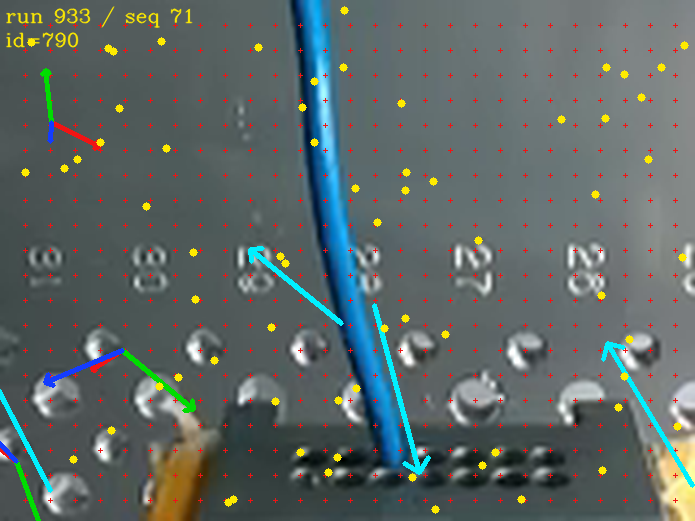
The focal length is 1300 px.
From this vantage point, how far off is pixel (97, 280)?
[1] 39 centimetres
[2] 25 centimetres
2
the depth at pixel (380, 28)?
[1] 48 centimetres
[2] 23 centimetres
2
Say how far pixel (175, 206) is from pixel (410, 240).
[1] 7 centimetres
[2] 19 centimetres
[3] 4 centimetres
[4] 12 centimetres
3
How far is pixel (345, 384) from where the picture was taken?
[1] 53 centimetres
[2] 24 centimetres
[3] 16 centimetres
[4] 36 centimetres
2
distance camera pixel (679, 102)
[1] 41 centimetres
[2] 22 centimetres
2
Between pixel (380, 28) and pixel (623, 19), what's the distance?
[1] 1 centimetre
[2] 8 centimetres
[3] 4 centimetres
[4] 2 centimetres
3
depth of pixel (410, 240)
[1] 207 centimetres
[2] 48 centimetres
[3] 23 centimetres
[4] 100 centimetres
3
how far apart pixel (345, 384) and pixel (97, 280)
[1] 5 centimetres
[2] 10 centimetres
1
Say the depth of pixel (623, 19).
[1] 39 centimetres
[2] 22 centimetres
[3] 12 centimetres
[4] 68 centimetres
2
